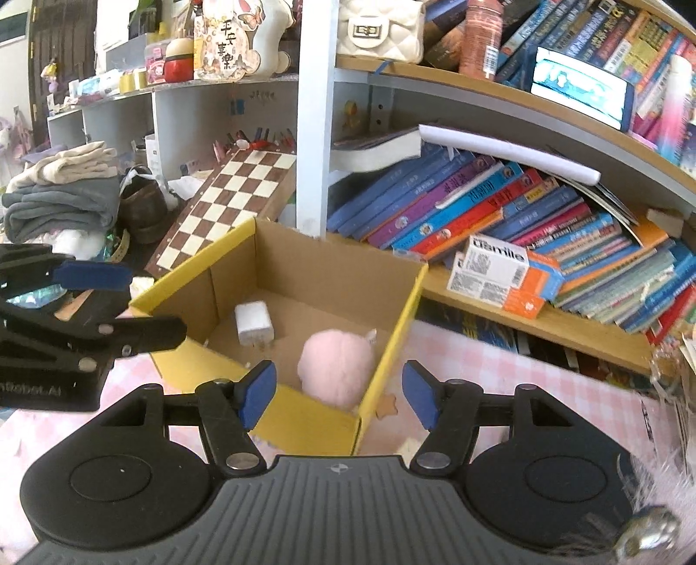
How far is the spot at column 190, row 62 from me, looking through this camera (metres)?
0.437 metres
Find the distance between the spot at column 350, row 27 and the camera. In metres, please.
0.292 metres
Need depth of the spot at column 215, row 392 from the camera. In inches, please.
3.3 inches
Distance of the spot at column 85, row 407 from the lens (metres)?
0.084 metres
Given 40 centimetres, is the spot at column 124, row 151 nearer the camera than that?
No
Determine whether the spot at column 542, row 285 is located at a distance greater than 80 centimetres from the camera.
No
